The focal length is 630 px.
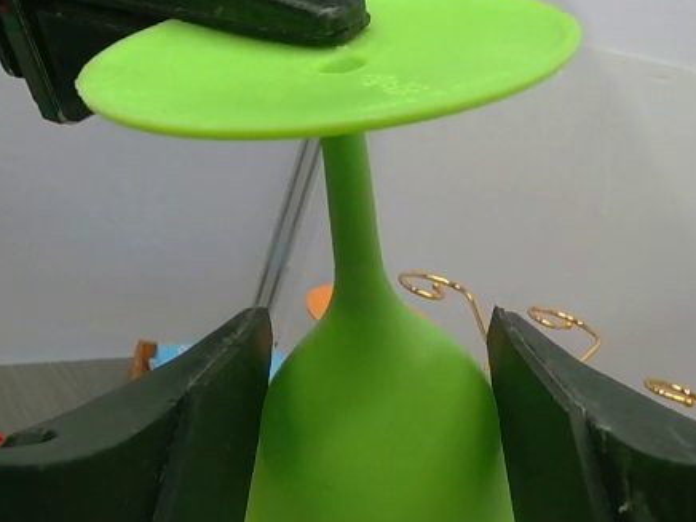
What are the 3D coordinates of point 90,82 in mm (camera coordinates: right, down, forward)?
(-38, -26, 93)

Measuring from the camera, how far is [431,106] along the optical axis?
77mm

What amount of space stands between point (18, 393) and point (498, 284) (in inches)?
22.93

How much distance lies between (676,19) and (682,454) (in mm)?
704

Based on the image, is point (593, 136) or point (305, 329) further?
point (305, 329)

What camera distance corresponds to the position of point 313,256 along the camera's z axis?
102.1 cm

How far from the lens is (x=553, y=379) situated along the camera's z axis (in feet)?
0.313

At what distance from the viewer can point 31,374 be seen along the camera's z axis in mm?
791

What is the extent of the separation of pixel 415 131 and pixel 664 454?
84.7cm

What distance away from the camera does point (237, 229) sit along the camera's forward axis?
3.263ft

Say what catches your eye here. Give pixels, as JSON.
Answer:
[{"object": "wine glass", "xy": [372, 450]}]

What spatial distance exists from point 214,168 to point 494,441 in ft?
2.800

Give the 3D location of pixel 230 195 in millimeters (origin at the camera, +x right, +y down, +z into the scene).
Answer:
(-177, -100, 965)

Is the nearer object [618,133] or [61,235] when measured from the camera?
[618,133]

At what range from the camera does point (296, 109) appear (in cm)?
8.2

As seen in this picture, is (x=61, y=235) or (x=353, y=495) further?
(x=61, y=235)

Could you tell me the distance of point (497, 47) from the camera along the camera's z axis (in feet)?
0.300

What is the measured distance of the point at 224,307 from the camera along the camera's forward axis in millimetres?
1040
